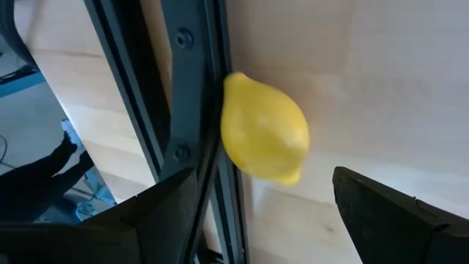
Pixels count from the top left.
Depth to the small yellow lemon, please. About 10.4cm.
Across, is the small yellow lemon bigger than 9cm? No.
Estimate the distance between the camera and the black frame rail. About 10.6cm.
